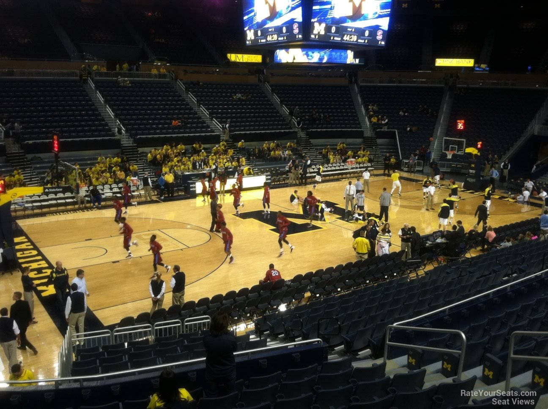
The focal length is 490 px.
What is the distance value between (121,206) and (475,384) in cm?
1620

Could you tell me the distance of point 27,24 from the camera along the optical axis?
3703cm

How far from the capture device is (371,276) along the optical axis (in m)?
13.9

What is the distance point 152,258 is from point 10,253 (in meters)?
4.19

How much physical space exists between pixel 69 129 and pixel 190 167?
24.2ft

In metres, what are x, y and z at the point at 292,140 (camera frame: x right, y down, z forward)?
(1.36, -4.72, 36.50)

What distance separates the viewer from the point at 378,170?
117 feet

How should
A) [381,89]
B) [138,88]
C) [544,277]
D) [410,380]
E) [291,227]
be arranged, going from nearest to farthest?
[410,380] < [544,277] < [291,227] < [138,88] < [381,89]

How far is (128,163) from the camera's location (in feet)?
91.6

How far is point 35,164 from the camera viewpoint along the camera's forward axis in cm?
2639

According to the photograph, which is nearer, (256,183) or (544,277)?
(544,277)

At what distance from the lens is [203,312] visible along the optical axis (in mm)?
11266

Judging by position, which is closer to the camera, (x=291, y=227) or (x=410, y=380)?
(x=410, y=380)

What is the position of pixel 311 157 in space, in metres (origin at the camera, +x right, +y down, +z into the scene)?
(2.72, -3.36, 35.44)

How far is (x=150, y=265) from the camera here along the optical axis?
1566 centimetres

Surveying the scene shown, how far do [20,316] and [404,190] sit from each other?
22.4 m

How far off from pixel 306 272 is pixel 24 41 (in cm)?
3086

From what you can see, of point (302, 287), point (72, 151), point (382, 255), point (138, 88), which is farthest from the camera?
point (138, 88)

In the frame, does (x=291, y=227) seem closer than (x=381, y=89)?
Yes

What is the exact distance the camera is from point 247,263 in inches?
625

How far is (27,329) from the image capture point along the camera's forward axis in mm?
11289

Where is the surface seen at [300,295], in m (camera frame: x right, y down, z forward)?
(0.68, 2.30, 12.47)

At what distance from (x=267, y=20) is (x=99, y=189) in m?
13.3
